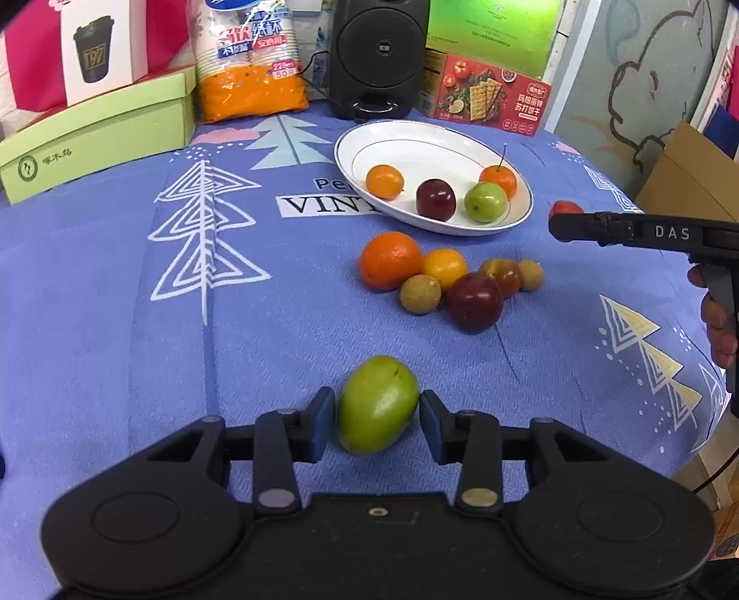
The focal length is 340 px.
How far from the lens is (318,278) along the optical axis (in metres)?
0.218

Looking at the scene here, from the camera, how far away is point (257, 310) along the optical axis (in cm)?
19.3

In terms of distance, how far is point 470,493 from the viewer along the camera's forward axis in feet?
0.202

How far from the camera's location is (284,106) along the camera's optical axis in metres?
0.378

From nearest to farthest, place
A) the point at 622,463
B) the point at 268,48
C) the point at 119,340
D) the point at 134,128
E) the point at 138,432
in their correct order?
1. the point at 622,463
2. the point at 138,432
3. the point at 119,340
4. the point at 134,128
5. the point at 268,48

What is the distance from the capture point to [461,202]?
0.309 m

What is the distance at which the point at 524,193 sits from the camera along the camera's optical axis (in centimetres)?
31.3

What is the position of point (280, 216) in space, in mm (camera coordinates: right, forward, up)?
(-76, 252, 77)

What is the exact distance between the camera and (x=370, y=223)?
0.871 ft

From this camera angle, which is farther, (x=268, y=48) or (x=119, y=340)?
(x=268, y=48)

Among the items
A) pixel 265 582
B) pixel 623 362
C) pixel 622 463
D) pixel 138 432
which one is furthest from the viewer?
pixel 623 362

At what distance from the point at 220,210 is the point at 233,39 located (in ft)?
0.830

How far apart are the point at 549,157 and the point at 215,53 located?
501 mm

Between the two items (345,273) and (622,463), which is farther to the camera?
(345,273)

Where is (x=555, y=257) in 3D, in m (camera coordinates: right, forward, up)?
(0.163, 0.284, 0.054)

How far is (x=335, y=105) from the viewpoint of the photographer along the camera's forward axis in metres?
0.391

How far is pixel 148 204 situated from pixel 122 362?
6.41 inches

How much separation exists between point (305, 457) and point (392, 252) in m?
0.139

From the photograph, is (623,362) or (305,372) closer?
(305,372)

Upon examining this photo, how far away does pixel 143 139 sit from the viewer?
0.906 ft

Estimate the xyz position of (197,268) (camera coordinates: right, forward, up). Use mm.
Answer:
(-120, 204, 31)

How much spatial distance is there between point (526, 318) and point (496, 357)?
0.048 m

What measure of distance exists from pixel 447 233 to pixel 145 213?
0.831 ft
